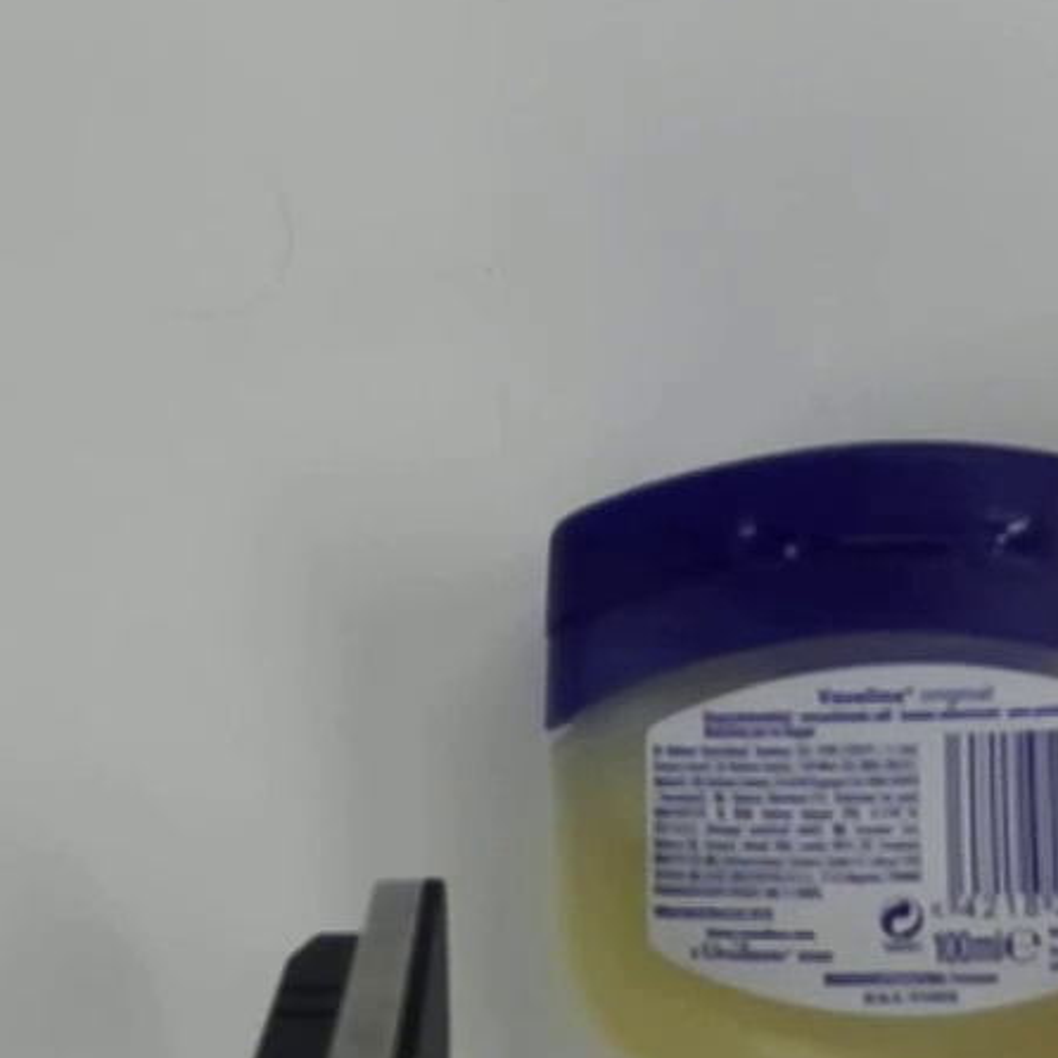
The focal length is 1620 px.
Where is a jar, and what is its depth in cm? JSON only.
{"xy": [876, 632], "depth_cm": 15.8}
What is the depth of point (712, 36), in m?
0.20
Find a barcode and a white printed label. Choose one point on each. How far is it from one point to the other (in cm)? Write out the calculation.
Barcode: at (1044, 852), depth ≈ 15.9 cm
White printed label: at (907, 810), depth ≈ 15.9 cm
Difference across the image ≈ 1.4 cm
Depth difference = 15.9 - 15.9 = 0.0 cm
Total distance = √(difference across the image² + depth difference²) = √(1.4² + 0.0²) = 1.4 cm
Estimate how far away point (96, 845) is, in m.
0.21
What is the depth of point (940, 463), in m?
0.16
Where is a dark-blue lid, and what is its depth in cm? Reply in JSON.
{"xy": [938, 537], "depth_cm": 15.7}
